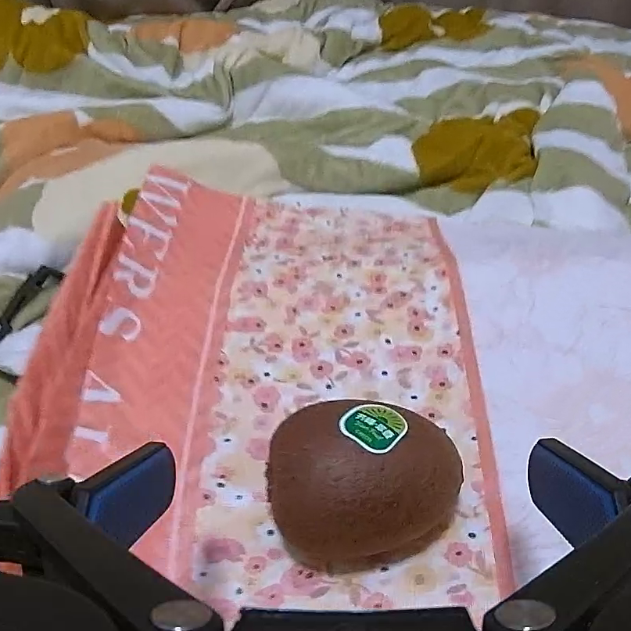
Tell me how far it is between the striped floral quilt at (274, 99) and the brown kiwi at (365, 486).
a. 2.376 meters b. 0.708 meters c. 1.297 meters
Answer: b
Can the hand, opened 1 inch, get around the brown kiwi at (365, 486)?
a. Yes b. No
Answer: b
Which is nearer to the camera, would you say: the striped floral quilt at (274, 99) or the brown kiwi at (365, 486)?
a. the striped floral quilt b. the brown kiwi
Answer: b
